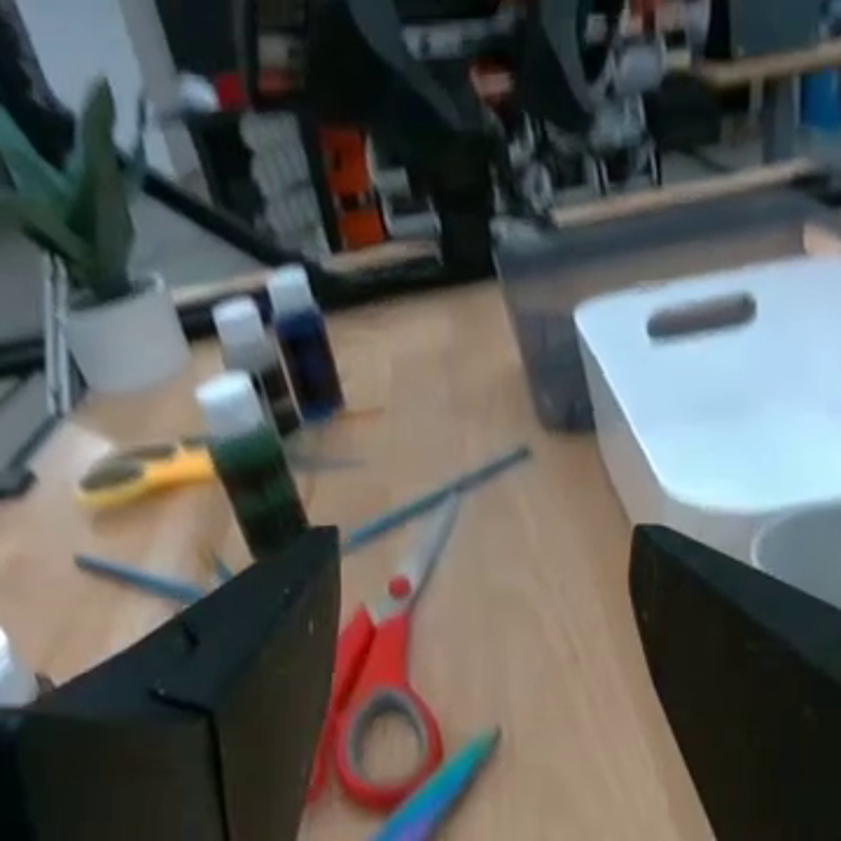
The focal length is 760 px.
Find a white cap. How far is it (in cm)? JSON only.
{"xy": [232, 409], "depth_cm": 34.5}
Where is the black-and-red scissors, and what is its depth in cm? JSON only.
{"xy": [372, 690], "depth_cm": 29.1}
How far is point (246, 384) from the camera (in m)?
0.349
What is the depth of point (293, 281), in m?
0.490
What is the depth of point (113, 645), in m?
0.358
